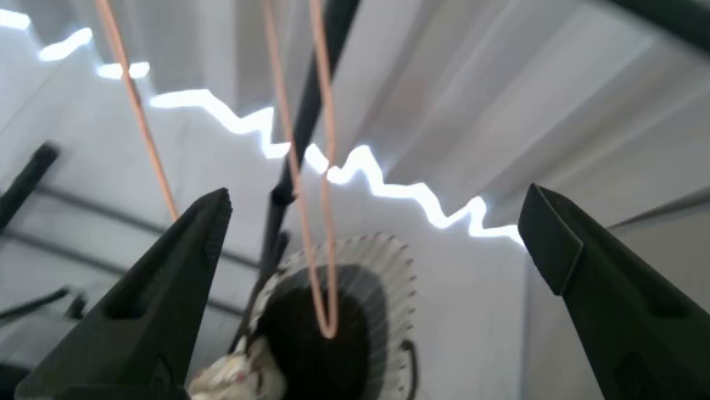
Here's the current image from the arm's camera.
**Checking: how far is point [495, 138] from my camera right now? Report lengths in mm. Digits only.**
1052

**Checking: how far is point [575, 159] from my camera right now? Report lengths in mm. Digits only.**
1029

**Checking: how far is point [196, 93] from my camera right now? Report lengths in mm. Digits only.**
1273

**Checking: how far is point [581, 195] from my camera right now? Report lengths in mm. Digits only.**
1134

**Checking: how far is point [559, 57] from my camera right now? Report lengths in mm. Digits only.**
802

